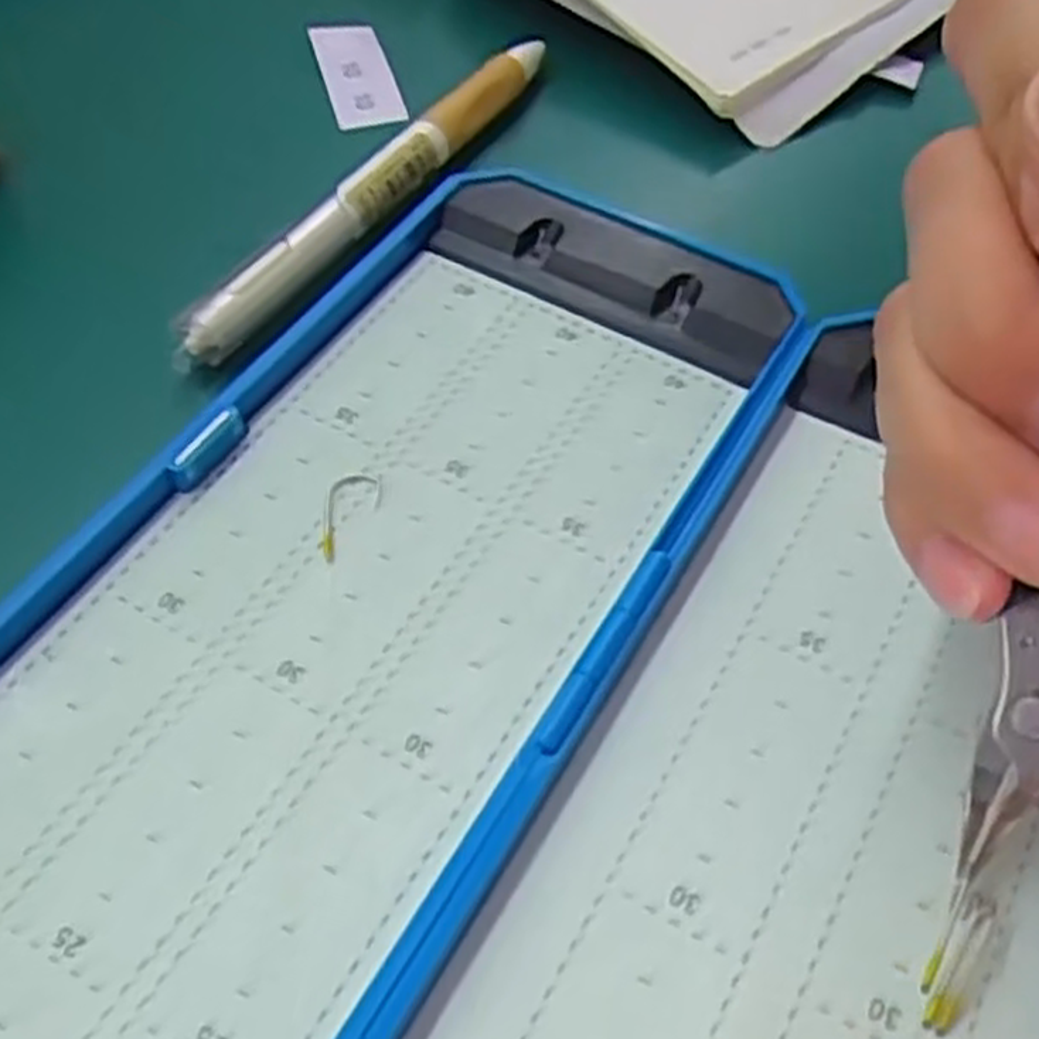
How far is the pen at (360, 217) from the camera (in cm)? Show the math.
Edges: (182, 358), (542, 41)
Actual span across the line of sight ≈ 11.2 cm
Apparent span = √((542 - 182)² + (358 - 41)²) = 480 px
Focal length ≈ 1090 px
Depth = focal length × actual span / apparent span = 1090 × 11.2 / 480 = 25.4 cm
